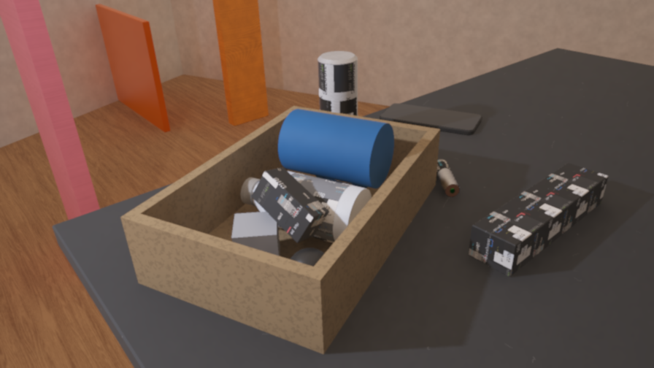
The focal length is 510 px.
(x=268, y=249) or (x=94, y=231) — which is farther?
(x=94, y=231)

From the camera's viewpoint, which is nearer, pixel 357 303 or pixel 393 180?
pixel 357 303

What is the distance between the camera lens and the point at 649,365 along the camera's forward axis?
383mm

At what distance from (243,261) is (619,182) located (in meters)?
0.48

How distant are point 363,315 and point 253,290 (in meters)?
0.10

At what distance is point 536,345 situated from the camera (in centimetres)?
40.4

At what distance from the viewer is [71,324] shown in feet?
5.55

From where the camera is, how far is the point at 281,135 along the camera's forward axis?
558 millimetres

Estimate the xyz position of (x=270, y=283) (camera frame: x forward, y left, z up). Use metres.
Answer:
(0.393, 0.044, -0.077)

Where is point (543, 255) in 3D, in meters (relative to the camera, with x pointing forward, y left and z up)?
(0.503, -0.215, -0.071)

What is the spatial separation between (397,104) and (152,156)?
222.7 cm

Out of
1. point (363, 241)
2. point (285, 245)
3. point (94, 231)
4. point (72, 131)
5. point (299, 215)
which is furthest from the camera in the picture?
point (72, 131)

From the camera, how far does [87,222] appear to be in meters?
0.58

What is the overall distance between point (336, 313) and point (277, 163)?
0.923 ft

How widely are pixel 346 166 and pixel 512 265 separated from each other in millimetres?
188

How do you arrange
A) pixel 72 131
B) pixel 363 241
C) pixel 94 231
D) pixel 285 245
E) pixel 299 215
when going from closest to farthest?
1. pixel 363 241
2. pixel 299 215
3. pixel 285 245
4. pixel 94 231
5. pixel 72 131

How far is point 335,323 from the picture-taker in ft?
1.35

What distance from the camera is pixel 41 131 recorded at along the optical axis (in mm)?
1845

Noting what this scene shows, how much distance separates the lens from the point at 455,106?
866mm

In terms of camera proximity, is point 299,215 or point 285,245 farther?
point 285,245

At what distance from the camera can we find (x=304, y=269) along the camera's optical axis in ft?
1.24

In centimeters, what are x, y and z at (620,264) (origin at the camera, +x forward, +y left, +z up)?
(48.7, -28.1, -7.7)

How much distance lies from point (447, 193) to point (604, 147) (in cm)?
27.3
